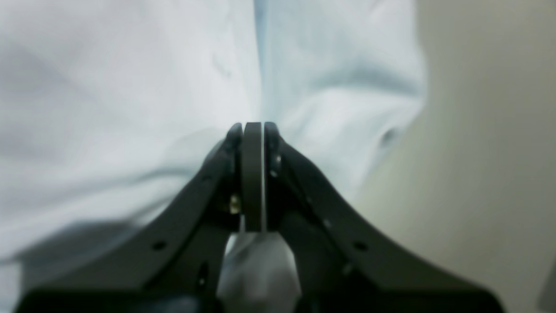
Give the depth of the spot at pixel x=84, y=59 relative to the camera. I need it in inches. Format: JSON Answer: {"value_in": 4.4}
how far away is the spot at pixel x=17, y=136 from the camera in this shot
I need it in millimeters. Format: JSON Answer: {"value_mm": 104}
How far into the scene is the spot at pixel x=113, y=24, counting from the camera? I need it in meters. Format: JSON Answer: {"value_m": 0.116}
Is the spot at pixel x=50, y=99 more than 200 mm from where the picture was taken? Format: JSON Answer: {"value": false}
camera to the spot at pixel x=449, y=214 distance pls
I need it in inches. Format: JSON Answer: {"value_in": 6.9}
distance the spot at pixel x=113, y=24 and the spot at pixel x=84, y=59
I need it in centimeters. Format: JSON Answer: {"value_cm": 2.1}
